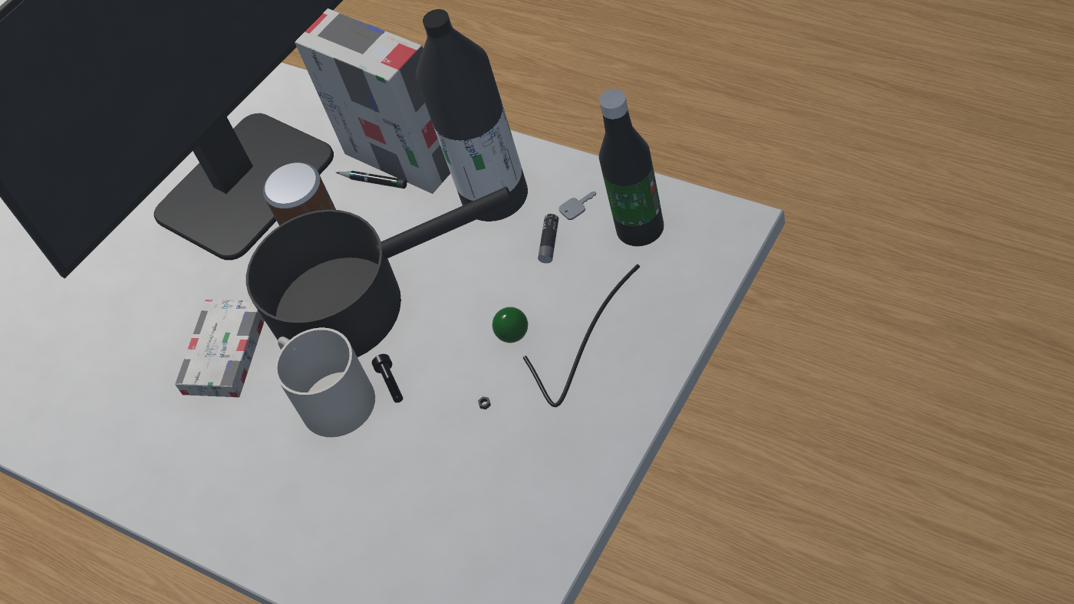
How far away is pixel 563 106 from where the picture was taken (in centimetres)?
280.3

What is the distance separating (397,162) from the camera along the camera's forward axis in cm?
186.6

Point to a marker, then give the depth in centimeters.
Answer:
(374,178), 189.7 centimeters

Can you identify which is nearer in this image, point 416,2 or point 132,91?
point 132,91

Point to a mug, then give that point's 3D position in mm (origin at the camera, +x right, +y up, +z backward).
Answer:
(317,370), at (-263, -82, -1716)

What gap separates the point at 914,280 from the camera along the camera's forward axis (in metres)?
2.41

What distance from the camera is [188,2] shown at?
1.73 m

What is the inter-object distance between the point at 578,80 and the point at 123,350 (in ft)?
4.22

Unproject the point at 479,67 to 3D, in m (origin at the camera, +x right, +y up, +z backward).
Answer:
(-0.066, 0.270, -1.649)

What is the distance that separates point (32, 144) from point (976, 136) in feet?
5.43

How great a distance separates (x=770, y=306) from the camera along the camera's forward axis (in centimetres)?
243.5

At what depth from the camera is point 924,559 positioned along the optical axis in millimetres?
2119

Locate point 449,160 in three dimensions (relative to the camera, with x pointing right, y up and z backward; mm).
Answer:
(-108, 174, -1758)

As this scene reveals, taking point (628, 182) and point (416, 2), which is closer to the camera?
point (628, 182)

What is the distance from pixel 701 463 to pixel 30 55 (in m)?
1.21

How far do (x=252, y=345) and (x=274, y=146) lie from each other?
1.096ft

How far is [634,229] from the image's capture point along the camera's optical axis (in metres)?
1.73

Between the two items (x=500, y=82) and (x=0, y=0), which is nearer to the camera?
(x=0, y=0)

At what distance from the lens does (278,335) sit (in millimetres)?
1727
